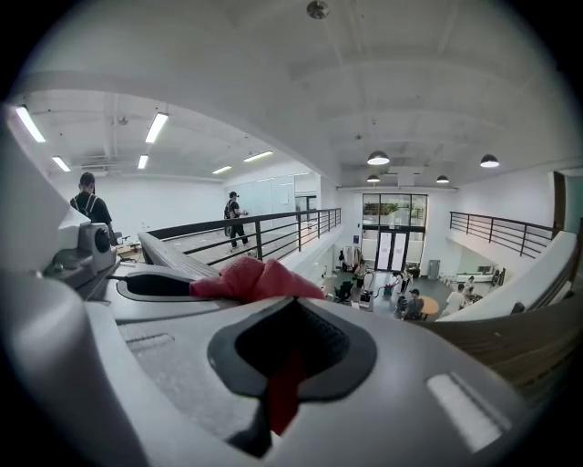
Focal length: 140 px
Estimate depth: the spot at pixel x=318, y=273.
Estimated at 4.33 metres.
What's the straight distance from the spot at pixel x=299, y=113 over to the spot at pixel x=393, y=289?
The distance is about 7.06 metres.
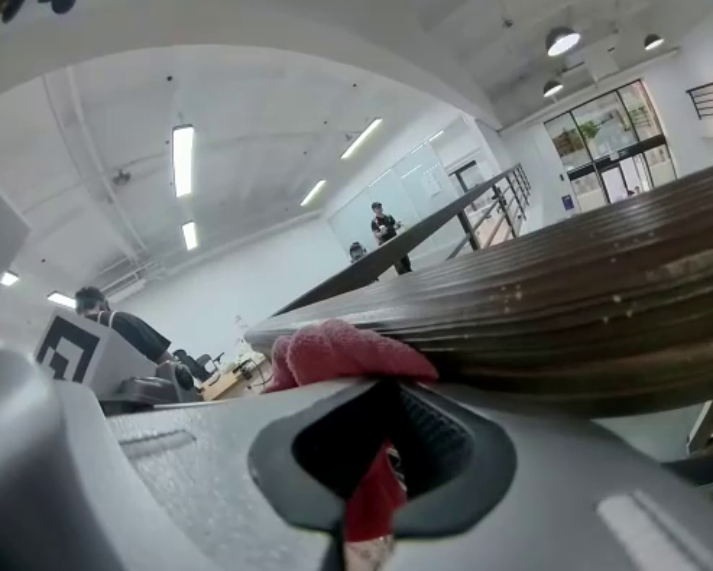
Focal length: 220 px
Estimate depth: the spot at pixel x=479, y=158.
Estimated at 5.29 metres.
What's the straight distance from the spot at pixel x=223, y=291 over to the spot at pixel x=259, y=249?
The distance is about 1.46 metres.
